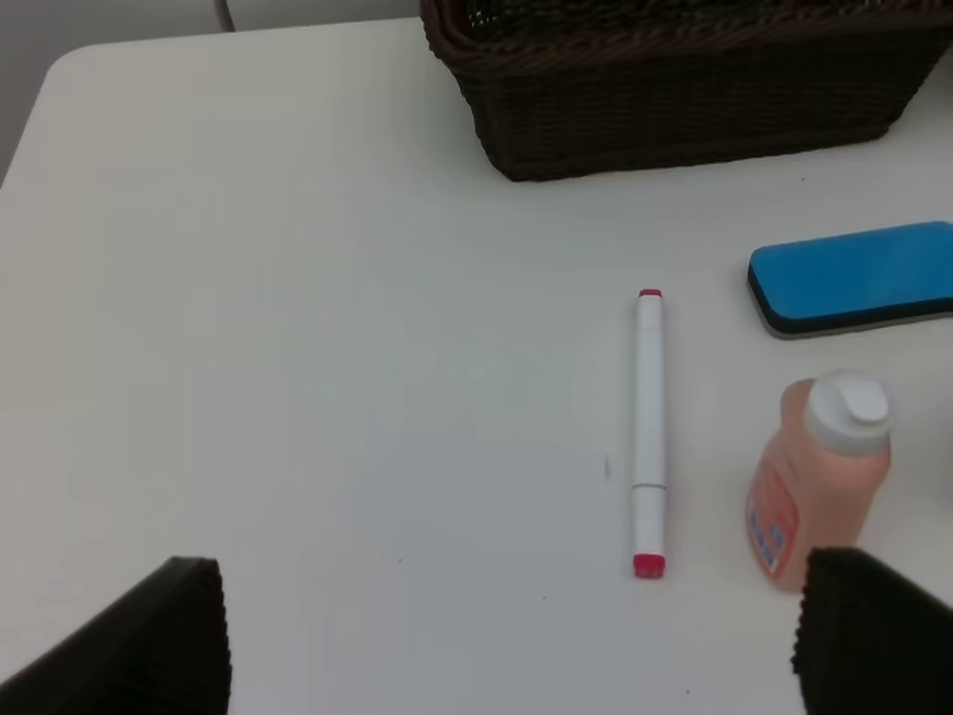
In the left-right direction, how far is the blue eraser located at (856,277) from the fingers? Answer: Right: 18.5 cm
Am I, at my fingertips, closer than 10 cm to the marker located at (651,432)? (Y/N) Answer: N
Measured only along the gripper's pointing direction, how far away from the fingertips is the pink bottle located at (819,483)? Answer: Roughly 16.4 cm
